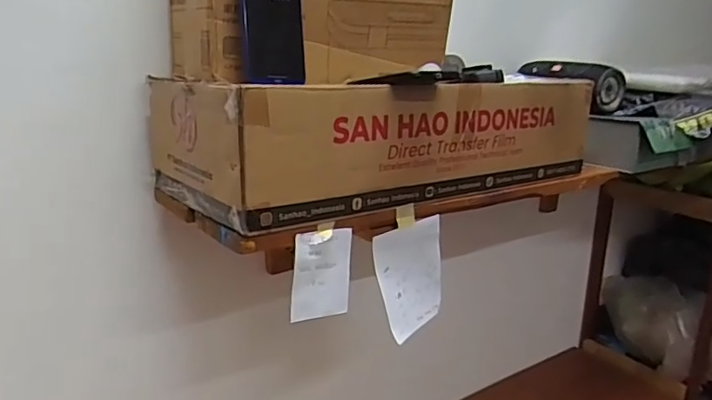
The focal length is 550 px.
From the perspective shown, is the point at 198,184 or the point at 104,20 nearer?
the point at 198,184

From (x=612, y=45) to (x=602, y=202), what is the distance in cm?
46.2

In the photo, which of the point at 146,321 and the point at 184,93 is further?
the point at 146,321

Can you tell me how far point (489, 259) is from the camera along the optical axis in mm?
1691

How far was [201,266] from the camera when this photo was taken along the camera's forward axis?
3.591 ft

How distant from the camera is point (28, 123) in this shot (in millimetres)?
943

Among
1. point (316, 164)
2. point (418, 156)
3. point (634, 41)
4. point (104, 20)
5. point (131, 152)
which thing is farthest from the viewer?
point (634, 41)

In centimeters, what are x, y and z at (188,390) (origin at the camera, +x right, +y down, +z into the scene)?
(-32.8, 37.4, 108.6)

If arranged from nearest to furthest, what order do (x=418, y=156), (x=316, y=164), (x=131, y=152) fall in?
(x=316, y=164)
(x=418, y=156)
(x=131, y=152)

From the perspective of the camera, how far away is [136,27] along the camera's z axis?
0.947 m

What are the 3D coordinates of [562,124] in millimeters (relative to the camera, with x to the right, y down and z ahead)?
(325, -118, 873)

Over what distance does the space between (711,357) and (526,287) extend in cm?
50.4

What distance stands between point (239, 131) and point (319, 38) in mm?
219

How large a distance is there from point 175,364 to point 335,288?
57.0 centimetres

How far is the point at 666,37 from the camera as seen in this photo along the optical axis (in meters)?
1.594

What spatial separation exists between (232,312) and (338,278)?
1.708 ft

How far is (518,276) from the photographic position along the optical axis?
1.694 m

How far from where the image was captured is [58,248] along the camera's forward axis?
101.3 cm

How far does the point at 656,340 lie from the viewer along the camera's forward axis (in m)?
1.461

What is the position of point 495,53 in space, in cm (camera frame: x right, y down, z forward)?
(46.0, -48.3, 182.6)

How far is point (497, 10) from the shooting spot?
1.803m

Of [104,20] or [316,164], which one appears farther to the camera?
[104,20]

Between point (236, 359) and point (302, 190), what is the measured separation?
63.3 centimetres
